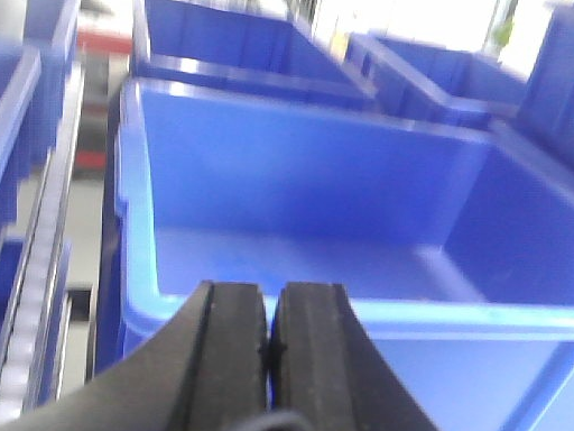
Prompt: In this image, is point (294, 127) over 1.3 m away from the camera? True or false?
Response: false

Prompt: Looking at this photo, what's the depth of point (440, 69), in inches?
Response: 55.0

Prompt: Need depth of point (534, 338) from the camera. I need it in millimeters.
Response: 404

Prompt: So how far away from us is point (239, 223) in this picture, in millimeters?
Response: 663

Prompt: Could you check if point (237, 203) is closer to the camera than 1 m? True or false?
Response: true

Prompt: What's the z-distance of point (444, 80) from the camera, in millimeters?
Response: 1379

